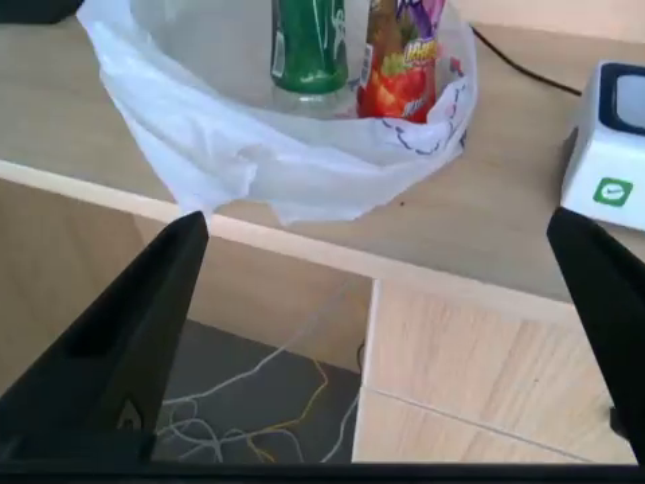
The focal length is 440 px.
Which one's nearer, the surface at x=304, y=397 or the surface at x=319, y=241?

The closer one is the surface at x=319, y=241.

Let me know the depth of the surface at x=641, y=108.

I'd say 10.7 inches.

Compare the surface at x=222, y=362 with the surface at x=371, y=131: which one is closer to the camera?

The surface at x=371, y=131, I think.

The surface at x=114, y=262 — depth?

Approximately 46.1 inches.

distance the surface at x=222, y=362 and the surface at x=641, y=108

Approximately 49.2 inches.

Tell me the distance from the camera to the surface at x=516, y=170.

Estimated at 12.9 inches.

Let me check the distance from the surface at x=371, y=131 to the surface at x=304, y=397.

approx 41.9 inches

